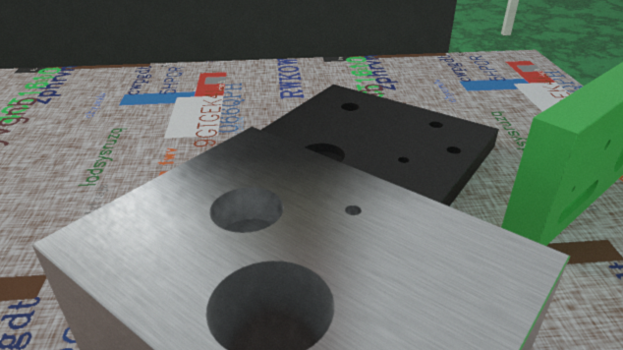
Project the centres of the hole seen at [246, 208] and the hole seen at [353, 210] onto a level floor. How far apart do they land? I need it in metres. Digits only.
0.043

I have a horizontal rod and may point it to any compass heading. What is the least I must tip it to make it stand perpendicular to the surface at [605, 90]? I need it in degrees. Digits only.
90

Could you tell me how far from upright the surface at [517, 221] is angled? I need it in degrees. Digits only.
0

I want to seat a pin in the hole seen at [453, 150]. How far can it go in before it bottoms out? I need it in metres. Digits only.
0.004

